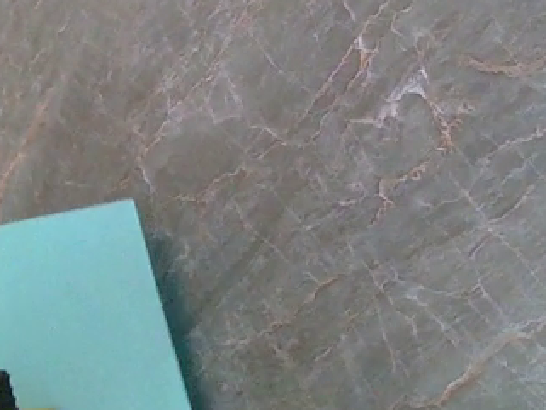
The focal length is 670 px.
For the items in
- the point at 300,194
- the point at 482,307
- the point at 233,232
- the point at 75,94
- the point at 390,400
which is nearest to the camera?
the point at 482,307

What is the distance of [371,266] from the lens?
238mm

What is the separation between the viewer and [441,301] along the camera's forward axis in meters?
0.218

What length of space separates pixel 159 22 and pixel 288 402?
0.199m

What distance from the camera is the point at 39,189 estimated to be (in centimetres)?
40.7

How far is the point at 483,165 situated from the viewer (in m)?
0.212

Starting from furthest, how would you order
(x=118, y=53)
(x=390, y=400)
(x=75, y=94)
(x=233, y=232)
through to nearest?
(x=75, y=94) > (x=118, y=53) > (x=233, y=232) > (x=390, y=400)

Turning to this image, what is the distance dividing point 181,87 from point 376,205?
131 millimetres

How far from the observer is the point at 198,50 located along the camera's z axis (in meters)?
0.318

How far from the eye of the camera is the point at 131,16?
360 mm

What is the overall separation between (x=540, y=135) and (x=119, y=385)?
18.7 centimetres

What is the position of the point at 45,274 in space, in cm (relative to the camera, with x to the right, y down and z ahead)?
(-9.2, 2.8, 27.7)

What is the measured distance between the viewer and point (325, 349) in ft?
0.815

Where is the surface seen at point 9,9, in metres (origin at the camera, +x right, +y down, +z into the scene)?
(-0.184, -0.137, 0.465)

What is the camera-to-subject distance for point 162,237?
321mm

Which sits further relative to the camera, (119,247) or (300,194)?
(119,247)

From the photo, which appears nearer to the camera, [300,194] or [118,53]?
[300,194]

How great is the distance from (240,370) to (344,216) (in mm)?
79

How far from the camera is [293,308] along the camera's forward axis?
0.262 meters

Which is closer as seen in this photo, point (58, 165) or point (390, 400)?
point (390, 400)

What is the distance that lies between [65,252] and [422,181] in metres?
0.151

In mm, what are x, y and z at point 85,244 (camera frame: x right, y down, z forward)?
(-78, 16, 286)
